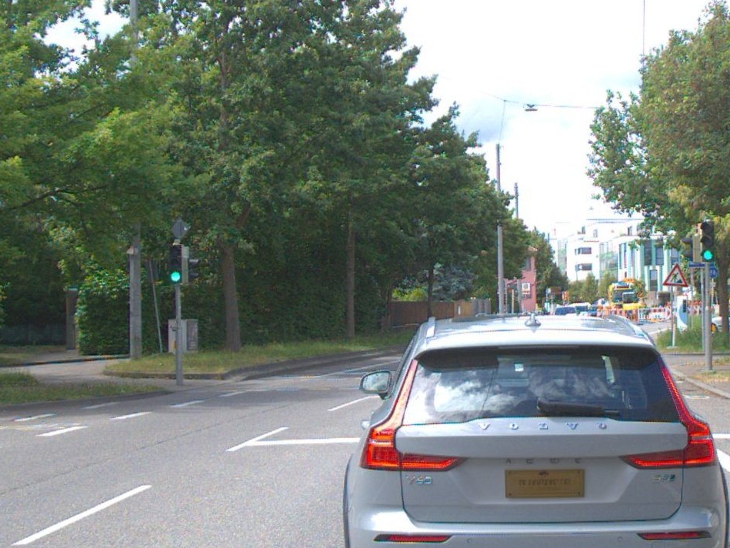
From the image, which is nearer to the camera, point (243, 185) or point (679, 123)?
point (679, 123)

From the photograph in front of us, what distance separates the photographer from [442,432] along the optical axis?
5.34 meters

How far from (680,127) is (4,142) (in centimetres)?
1248

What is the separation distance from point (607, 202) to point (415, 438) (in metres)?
37.7

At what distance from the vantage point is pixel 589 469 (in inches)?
208

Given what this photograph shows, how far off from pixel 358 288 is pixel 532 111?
14348mm

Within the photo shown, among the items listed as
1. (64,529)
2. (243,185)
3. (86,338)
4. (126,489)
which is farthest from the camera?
(86,338)

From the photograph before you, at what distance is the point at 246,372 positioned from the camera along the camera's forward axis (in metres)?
33.7

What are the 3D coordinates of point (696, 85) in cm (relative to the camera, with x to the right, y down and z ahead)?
(614, -333, 2270)

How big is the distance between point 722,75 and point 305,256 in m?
33.0

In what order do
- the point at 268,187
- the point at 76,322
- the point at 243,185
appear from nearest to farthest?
the point at 243,185 < the point at 268,187 < the point at 76,322

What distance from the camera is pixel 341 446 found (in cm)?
1473

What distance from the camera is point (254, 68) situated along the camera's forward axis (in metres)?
37.3

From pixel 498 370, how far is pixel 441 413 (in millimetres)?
880

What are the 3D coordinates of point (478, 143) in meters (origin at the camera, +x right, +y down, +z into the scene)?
(4.58, -4.99, 50.00)

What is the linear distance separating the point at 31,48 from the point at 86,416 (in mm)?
7142

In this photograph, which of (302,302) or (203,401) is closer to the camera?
(203,401)

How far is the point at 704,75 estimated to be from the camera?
2255cm

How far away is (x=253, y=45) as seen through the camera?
121ft

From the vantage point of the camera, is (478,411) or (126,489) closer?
(478,411)

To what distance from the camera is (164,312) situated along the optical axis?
47655 millimetres

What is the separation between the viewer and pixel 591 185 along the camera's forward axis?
42.1 m

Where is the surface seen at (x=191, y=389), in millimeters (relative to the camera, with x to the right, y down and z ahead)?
(-4009, 2565, 29124)
